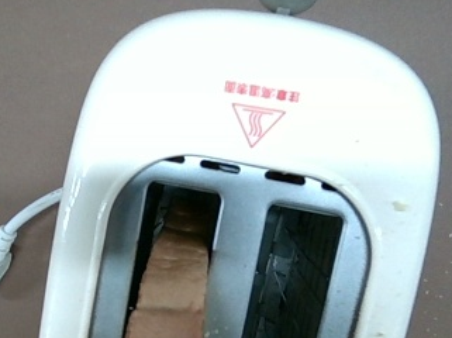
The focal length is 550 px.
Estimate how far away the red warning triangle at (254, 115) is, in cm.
17.8
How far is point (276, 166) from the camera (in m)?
0.177
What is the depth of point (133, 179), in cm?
18.4
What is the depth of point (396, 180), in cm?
17.3
